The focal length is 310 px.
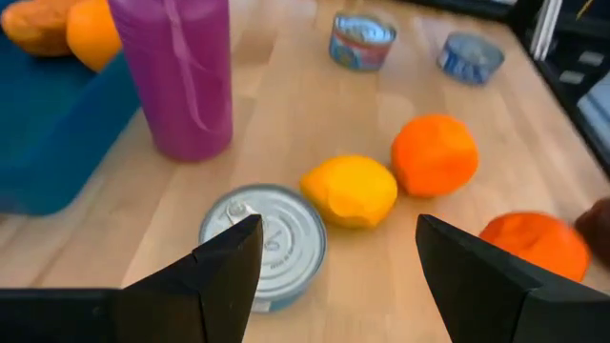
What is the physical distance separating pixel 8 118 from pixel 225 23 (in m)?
0.224

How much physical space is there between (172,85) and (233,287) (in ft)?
0.573

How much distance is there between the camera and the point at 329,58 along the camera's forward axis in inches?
16.55

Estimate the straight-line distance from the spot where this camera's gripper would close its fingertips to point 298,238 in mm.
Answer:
109

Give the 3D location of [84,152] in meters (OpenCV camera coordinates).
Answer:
(-0.169, -0.017, 0.232)

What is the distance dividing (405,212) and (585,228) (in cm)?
18.3

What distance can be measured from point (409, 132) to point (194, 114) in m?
0.179

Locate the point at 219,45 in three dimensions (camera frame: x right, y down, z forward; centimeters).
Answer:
(-6.0, -8.9, 21.0)

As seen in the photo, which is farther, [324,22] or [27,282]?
[324,22]

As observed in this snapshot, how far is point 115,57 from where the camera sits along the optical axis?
0.239m

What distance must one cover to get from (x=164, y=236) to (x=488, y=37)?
0.620 meters

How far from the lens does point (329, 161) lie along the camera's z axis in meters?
0.250

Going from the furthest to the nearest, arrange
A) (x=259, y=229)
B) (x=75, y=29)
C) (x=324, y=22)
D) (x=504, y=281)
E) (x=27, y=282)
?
(x=324, y=22) > (x=75, y=29) > (x=27, y=282) > (x=259, y=229) > (x=504, y=281)

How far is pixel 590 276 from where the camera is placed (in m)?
0.274

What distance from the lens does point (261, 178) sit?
0.912 feet

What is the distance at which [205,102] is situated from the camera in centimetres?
22.9

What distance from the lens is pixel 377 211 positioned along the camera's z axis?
236 mm

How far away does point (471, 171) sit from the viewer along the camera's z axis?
0.869ft

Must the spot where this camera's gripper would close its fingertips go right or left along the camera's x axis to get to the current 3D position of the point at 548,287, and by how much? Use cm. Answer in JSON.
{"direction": "right", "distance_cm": 3.7}

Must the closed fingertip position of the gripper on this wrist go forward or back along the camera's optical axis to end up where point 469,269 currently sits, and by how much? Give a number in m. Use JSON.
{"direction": "back", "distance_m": 0.034}

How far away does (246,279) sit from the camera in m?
0.087

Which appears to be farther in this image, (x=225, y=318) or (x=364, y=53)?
(x=364, y=53)

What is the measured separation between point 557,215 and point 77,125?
0.435 m

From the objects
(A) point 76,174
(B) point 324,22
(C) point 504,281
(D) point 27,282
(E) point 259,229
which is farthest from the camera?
(B) point 324,22

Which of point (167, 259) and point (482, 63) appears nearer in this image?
point (167, 259)

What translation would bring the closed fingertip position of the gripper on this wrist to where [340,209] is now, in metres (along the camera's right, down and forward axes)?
(0.015, 0.007, 0.124)

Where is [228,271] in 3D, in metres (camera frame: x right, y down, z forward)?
(-0.019, 0.023, 0.073)
